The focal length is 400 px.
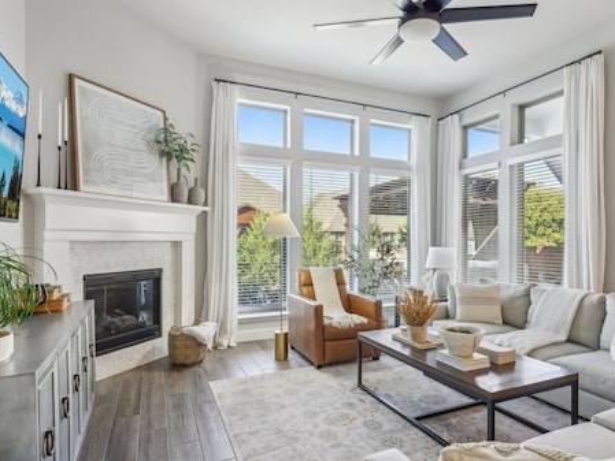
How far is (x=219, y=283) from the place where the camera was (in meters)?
4.70

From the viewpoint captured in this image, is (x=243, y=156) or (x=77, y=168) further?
(x=243, y=156)

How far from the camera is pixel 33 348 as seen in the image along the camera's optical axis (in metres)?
1.80

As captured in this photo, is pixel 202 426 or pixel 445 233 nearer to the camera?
pixel 202 426

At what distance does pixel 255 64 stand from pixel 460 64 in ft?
8.28

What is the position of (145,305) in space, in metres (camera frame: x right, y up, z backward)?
(-1.61, -0.77, -4.15)

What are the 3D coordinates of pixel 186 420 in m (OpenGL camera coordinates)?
(-0.82, -1.31, -2.75)

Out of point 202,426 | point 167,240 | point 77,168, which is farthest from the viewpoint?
point 167,240

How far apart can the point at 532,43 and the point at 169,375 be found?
4990 millimetres

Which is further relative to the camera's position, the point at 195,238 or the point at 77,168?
the point at 195,238

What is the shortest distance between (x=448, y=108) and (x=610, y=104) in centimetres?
248

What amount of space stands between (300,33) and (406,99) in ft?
7.33

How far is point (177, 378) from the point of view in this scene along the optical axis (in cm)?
359

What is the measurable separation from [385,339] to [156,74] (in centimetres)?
348

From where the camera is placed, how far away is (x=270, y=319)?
5.08 metres

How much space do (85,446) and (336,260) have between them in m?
3.62

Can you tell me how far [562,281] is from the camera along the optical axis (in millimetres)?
4109

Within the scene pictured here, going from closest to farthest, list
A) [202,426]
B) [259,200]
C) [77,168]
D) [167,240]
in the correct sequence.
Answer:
[202,426], [77,168], [167,240], [259,200]

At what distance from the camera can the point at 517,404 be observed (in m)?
2.84

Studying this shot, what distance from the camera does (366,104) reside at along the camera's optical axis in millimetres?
5618

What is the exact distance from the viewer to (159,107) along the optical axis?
14.1 feet

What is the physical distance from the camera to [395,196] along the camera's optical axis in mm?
5895

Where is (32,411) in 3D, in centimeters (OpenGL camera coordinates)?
(-96, -64, -146)
